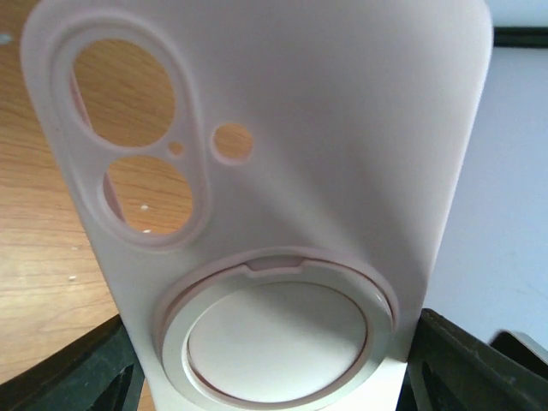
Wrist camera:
the point at (98, 328) depth value ... 7.7 centimetres.
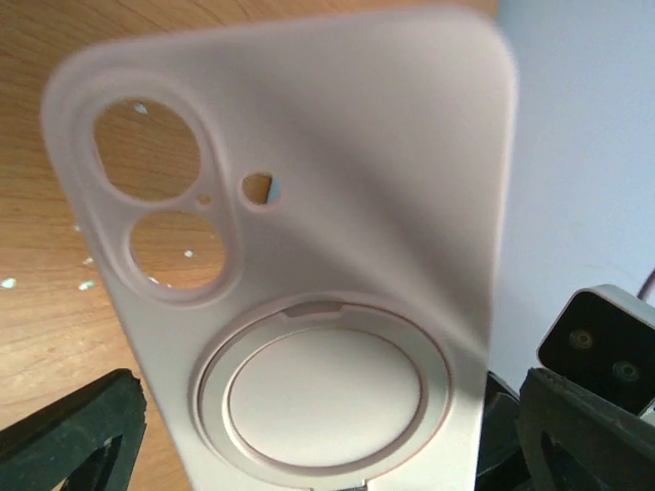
the point at (548, 130) depth value ... 66.0 centimetres.
